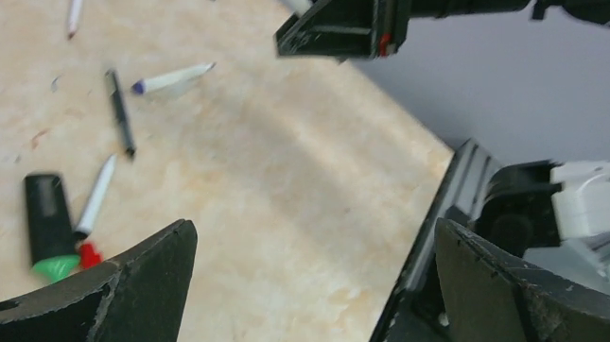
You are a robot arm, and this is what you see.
The arm's lateral step to align the jaws with the white pen at (83,229) is 16.5 centimetres left.
Relative to the jaws, the side-to-side position of the small green plastic cap at (53,267) is 16.8 centimetres left.
The distance from the camera to the small green plastic cap at (53,267) comes out to 26.0 centimetres.
